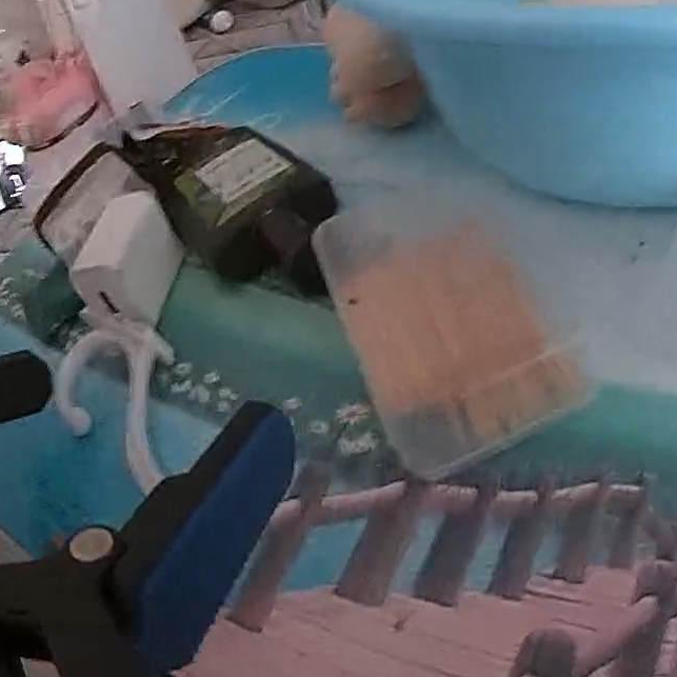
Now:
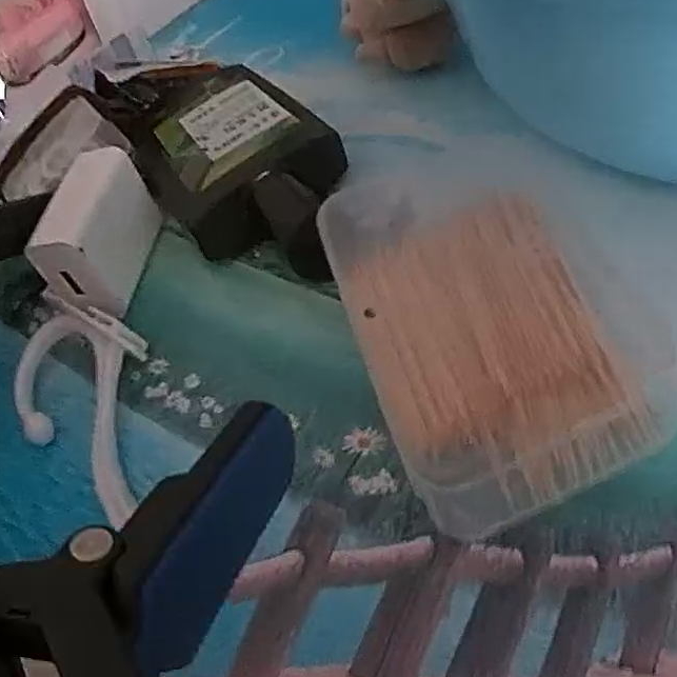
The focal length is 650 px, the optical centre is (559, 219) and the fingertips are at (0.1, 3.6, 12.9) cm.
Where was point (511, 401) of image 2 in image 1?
[468, 379]
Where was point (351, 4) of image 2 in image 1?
[339, 73]
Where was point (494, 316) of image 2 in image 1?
[455, 314]
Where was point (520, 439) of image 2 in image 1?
[474, 406]
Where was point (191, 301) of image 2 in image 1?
[207, 320]
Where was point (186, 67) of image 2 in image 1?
[199, 129]
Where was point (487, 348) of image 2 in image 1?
[449, 340]
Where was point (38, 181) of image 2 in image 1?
[74, 223]
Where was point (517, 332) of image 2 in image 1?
[472, 325]
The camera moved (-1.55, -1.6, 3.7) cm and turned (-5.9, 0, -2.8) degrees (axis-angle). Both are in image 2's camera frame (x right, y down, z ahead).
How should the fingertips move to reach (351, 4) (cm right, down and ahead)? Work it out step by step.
Match in image 1: (339, 73)
Lens distortion: too large to triangulate
Depth ≈ 23.2 cm
Right of the camera ≈ -8.1 cm
Down from the camera ≈ -8.3 cm
Offset = (right, down, depth) - fingertips = (-8.1, -8.3, 23.2) - (0.1, 3.6, 12.9) = (-8.2, -11.9, 10.3) cm
Would the fingertips close on that exact spot? no
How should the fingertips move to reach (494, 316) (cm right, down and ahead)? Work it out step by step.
Match in image 1: (455, 314)
Lens distortion: small
Without the rotation = (455, 314) rotated by (5.9, 0, 2.8) degrees = (453, 241)
Parallax in y = 241 - 316 = -75 px
Pixels from centre = 241 - 219 = 22 px
Depth = (focal length * move down - pixels from centre * move ahead) / parallax = (650 * (-1.6) - 22 * 3.7) / (-75) = (-1040 - 81.4) / (-75) = -1121.4 / (-75) = 15.0 cm
Right of the camera = (x - centre x) * depth / focal length = (494 - 559) * 15.0 / 650 = -1.5 cm
Down from the camera = (y - centre y) * depth / focal length = (316 - 219) * 15.0 / 650 = 2.2 cm
Offset = (right, down, depth) - fingertips = (-1.5, 2.2, 15.0) - (0.1, 3.6, 12.9) = (-1.6, -1.4, 2.1) cm
Would the fingertips close on that exact spot? no
